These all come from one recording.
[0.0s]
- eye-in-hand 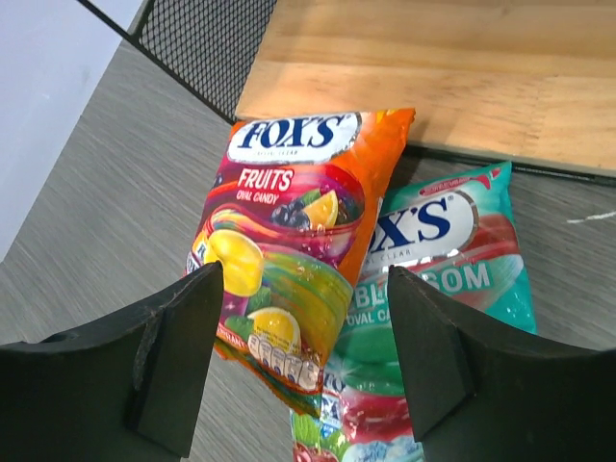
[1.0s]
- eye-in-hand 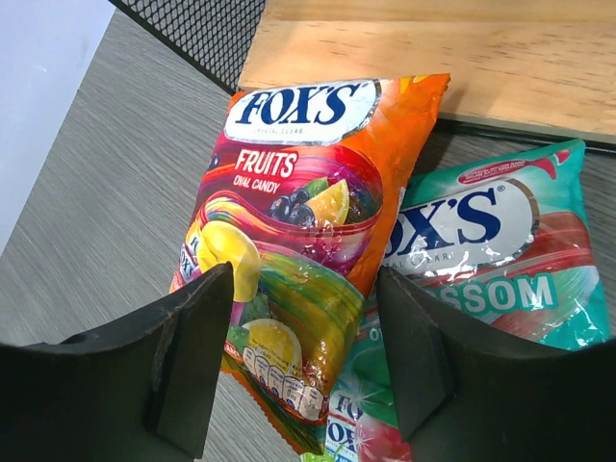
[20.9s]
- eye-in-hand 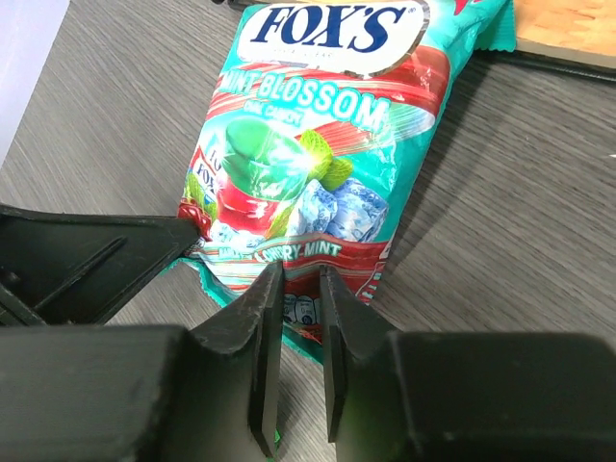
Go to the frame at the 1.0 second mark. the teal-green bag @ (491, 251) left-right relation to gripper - Right.
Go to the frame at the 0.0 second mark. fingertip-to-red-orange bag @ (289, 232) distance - 2.9 cm.
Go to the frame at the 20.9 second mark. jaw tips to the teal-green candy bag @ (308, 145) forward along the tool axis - 3.4 cm.
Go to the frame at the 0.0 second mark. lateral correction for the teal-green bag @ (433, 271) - 5.6 cm to the right.
